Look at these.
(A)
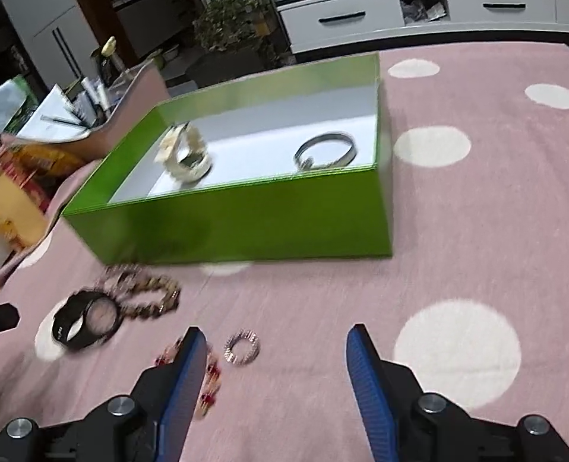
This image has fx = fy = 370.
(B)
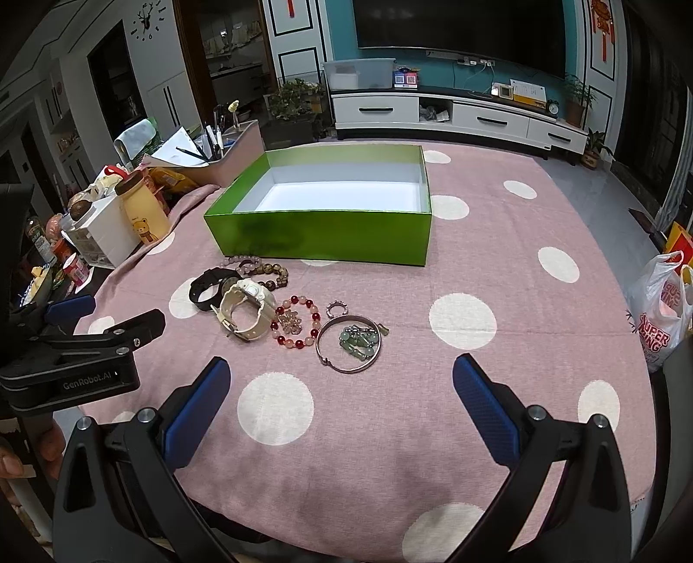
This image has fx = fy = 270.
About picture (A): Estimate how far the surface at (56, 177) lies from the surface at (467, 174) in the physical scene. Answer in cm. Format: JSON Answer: {"value_cm": 58.7}
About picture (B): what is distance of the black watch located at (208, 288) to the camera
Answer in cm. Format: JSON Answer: {"value_cm": 31.9}
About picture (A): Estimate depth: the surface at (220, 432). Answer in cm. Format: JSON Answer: {"value_cm": 18.4}
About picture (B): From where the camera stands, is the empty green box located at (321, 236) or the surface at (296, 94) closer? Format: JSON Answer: {"value": "empty green box located at (321, 236)"}
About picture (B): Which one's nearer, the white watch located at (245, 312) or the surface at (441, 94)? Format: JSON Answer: {"value": "white watch located at (245, 312)"}
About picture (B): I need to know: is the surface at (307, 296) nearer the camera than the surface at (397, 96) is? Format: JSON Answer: {"value": true}
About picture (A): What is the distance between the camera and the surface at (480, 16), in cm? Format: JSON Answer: {"value_cm": 137.3}
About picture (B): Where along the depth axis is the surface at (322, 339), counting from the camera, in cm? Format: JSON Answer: {"value_cm": 25.4}
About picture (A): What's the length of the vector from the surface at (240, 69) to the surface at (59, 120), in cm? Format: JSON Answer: {"value_cm": 141.9}
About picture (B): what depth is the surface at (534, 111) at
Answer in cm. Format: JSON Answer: {"value_cm": 123.4}
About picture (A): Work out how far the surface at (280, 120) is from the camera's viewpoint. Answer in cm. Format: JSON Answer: {"value_cm": 40.4}
